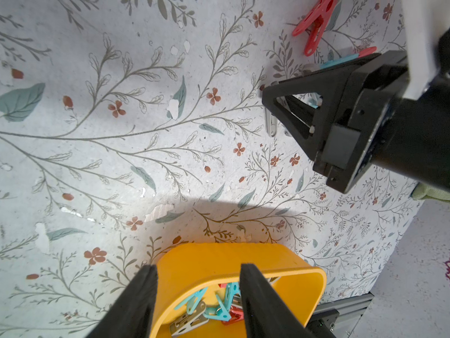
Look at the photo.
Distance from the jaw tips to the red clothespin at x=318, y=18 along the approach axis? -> ~171 mm
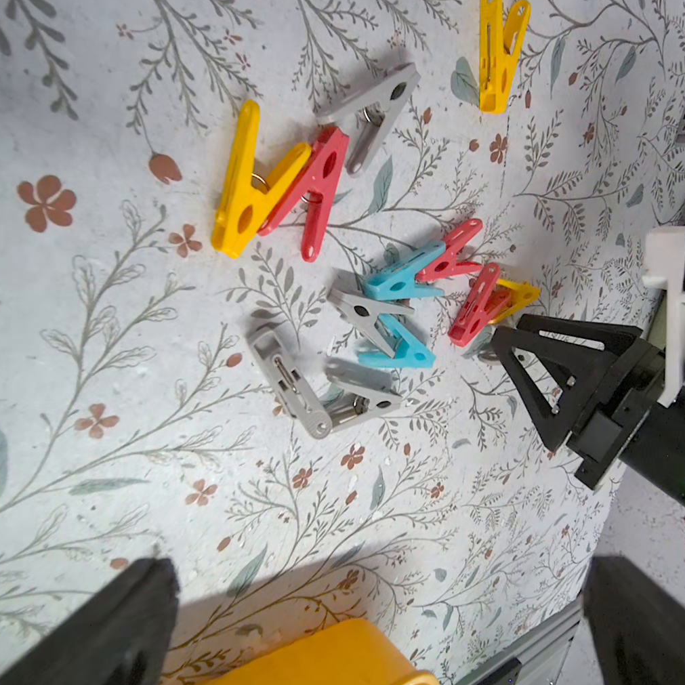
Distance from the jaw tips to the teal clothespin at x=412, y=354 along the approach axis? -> ~173 mm
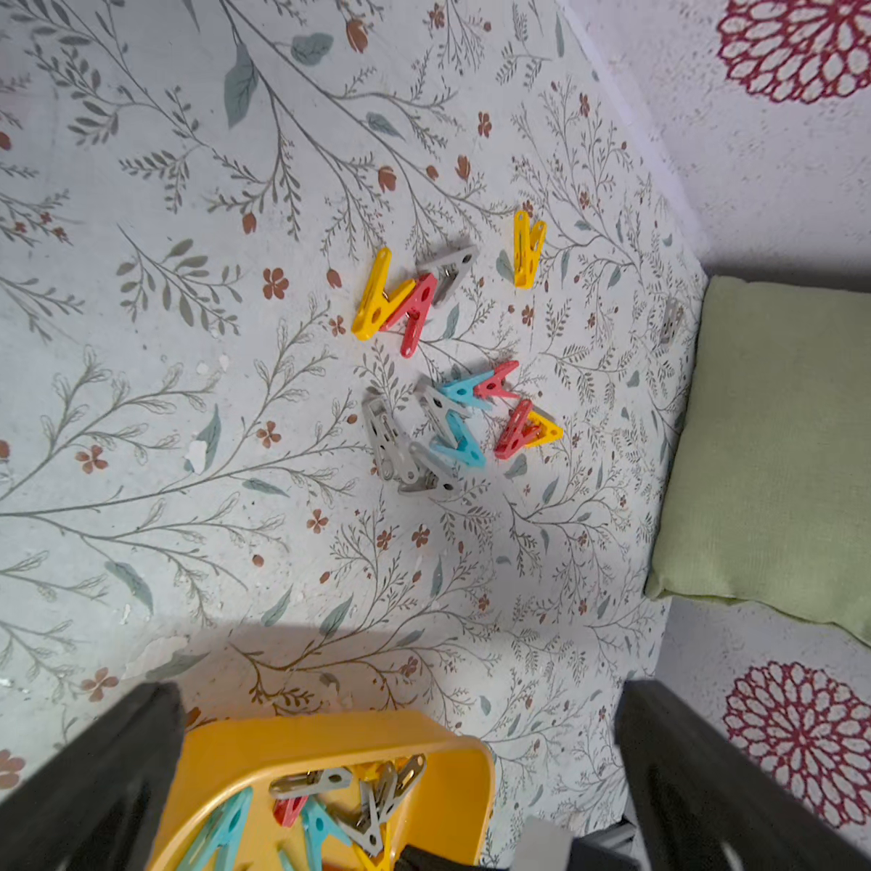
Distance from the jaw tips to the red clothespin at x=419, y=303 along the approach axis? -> ~265 mm
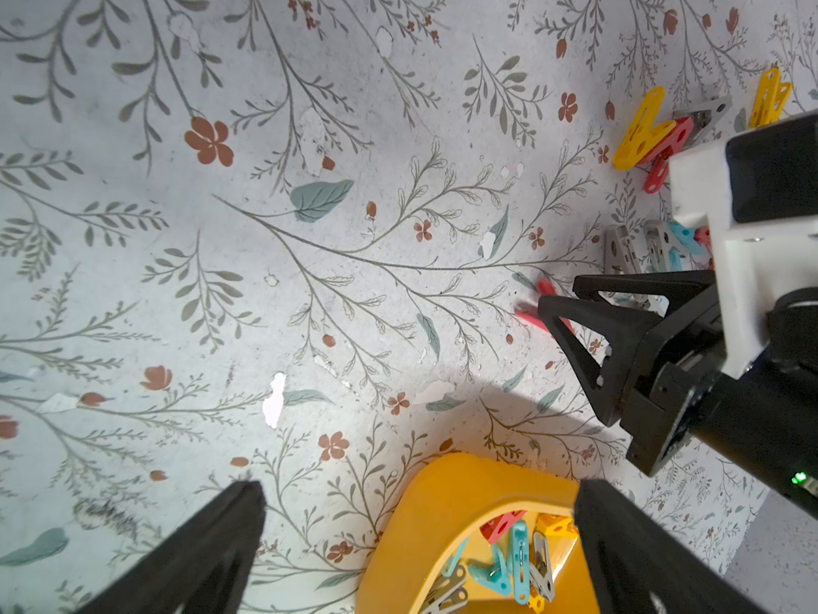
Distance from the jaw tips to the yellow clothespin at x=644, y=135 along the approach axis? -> ~198 mm
